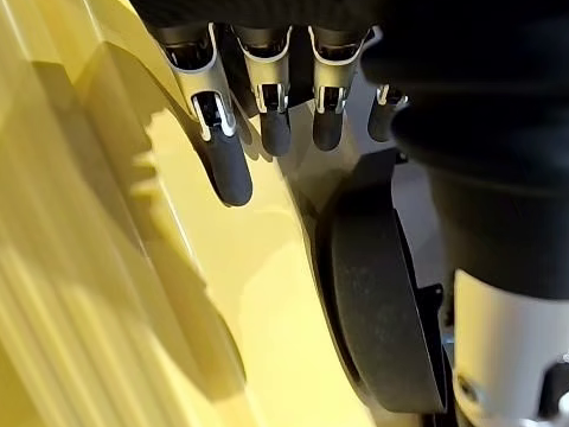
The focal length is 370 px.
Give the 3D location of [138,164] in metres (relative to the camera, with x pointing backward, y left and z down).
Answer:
(-0.102, 0.040, -0.013)

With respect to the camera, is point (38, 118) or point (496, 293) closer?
point (496, 293)

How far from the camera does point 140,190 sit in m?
0.102

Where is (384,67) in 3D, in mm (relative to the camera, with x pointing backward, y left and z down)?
(-61, -16, -24)

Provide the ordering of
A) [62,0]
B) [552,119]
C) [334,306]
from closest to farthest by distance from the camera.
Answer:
[552,119]
[62,0]
[334,306]

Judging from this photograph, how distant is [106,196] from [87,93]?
0.027m

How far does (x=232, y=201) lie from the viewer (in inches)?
5.27

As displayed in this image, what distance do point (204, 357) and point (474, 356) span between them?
7.5 centimetres

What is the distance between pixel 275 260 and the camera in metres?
0.167

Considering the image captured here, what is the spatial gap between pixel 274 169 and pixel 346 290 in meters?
0.079

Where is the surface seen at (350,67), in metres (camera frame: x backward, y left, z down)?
(-0.139, -0.024, -0.054)

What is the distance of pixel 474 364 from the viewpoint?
0.232ft

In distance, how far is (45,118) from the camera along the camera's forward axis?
9.1 cm

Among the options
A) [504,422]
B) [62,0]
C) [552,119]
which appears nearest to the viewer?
[552,119]

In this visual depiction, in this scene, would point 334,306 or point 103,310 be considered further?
point 334,306

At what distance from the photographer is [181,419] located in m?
0.104

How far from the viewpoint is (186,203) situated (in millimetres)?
111

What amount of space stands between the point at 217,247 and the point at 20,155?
0.058m

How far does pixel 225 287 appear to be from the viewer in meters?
0.123

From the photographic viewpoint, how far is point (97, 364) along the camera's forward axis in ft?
0.330

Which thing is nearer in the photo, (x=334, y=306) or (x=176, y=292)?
(x=176, y=292)
